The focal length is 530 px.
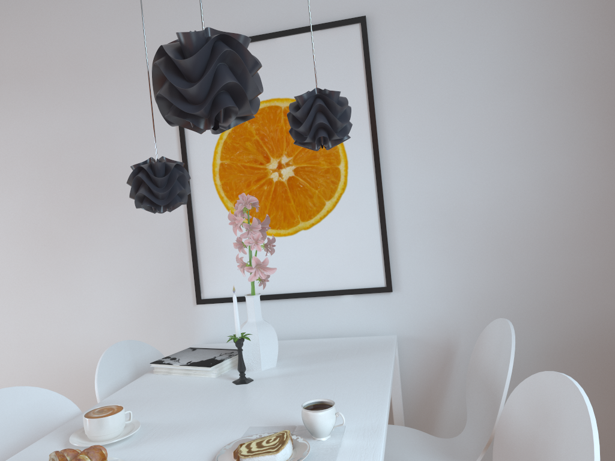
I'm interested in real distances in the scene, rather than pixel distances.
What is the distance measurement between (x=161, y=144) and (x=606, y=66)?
1697 mm

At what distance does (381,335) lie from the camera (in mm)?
2052

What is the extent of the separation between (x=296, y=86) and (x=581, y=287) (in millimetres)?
1283

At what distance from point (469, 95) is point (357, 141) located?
1.45 feet

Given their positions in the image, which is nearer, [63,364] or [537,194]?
[537,194]

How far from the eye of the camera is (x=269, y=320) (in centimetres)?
215

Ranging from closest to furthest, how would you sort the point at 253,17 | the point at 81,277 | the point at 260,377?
the point at 260,377 < the point at 253,17 < the point at 81,277

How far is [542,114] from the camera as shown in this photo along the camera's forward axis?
1.90m

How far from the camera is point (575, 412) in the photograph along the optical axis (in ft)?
3.36

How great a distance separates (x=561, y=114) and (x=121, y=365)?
1789mm

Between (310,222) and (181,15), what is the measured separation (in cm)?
101

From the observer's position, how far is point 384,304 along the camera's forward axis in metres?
2.05

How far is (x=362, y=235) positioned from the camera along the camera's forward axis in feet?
6.71

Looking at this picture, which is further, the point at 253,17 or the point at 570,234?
the point at 253,17

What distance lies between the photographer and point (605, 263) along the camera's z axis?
1.87 metres

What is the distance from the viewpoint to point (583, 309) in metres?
1.89

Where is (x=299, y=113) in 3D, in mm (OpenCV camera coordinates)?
(21, -280, 1339)

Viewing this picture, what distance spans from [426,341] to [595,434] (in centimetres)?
108

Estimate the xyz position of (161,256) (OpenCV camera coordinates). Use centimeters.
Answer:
(-55, 14, 225)

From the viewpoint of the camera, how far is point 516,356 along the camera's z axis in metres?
1.94

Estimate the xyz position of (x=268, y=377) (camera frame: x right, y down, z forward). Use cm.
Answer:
(-7, 47, 163)

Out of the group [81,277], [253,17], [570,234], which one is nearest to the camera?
[570,234]

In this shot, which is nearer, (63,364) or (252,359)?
(252,359)
